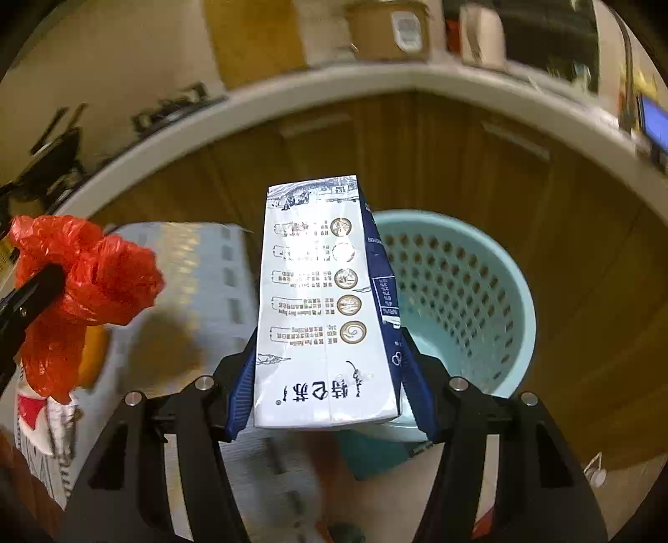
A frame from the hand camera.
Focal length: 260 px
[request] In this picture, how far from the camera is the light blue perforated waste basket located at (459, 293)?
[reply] 34 cm
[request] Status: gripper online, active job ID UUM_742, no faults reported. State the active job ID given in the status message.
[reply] Job ID UUM_742
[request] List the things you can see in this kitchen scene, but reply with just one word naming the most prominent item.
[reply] Box
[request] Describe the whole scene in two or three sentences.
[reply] A black gripper holds a white and blue printed carton in the middle of a kitchen. Behind it are a light blue perforated basket, a crumpled red plastic bag and a grey patterned cloth. Wooden cabinets with a pale countertop curve across the background.
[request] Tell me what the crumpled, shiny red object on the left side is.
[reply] It is a red plastic bag.
